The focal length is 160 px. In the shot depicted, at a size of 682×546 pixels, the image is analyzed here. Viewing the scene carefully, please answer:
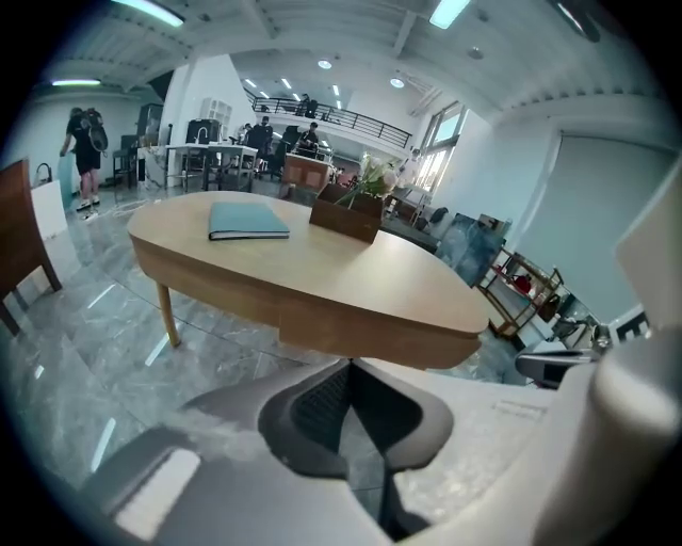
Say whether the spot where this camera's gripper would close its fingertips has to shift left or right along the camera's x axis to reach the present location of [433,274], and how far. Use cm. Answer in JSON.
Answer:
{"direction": "right", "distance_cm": 23.2}

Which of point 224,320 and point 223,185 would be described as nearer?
point 224,320

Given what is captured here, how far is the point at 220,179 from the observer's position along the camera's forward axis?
6.782ft

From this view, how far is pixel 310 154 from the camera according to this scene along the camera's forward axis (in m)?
2.905

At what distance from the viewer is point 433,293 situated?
31.1cm

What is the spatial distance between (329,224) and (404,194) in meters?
3.111

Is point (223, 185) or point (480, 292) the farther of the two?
point (223, 185)

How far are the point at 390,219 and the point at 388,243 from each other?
255.9cm

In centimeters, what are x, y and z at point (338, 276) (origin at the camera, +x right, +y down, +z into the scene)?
(-1.1, -0.1, 25.2)

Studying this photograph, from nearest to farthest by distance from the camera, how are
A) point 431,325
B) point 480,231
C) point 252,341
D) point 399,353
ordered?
point 431,325 < point 399,353 < point 252,341 < point 480,231

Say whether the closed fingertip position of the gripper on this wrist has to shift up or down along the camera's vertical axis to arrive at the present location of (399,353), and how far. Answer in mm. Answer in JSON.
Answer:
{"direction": "down", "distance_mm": 78}

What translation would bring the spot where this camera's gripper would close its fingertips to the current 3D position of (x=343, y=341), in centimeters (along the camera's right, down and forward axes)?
(-1.1, 5.0, 13.8)

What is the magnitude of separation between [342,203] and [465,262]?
1.710 metres

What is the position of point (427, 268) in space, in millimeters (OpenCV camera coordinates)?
(240, -28, 438)

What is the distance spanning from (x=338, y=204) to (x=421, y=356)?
43.9 centimetres

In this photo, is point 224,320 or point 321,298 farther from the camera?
point 224,320

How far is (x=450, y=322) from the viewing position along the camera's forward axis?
24.2 centimetres

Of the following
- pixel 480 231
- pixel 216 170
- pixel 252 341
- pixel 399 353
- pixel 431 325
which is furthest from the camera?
pixel 216 170

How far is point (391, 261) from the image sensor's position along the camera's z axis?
0.380 meters

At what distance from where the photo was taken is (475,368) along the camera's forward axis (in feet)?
2.424

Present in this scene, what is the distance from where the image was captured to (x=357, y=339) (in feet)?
0.800

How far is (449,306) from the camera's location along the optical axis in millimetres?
288

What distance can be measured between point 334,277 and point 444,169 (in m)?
4.112

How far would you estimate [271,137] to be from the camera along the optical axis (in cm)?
227.4

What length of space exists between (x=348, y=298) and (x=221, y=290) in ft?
0.695

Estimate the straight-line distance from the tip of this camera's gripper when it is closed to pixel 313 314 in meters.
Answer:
0.123

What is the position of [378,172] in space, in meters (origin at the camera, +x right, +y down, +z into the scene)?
(0.096, -0.303, 0.408)
